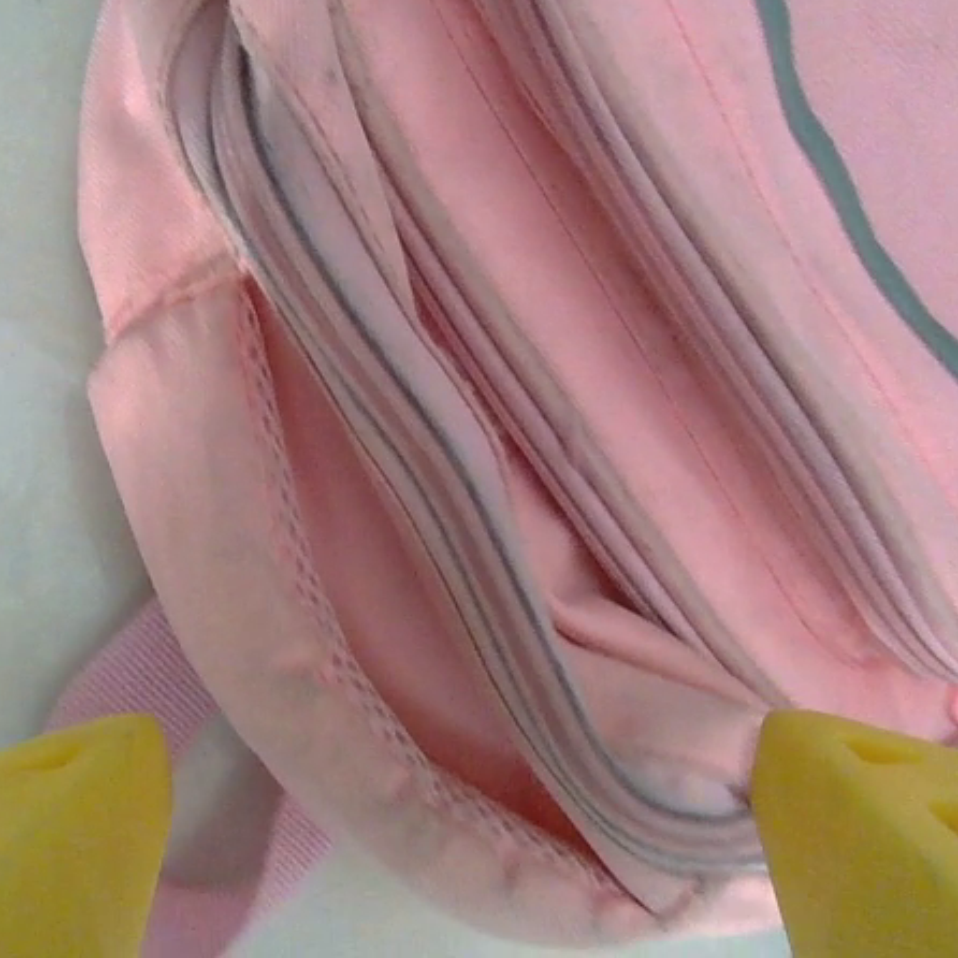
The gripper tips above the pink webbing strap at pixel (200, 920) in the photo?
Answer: yes
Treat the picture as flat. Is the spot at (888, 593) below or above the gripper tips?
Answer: above
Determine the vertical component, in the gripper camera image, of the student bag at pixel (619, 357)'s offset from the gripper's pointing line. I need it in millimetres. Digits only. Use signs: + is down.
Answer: -23
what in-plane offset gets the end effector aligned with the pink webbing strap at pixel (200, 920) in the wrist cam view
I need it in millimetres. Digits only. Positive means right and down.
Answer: (-49, 78)
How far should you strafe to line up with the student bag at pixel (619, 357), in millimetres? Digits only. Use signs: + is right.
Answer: 27
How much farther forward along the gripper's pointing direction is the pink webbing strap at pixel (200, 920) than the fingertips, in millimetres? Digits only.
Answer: 34
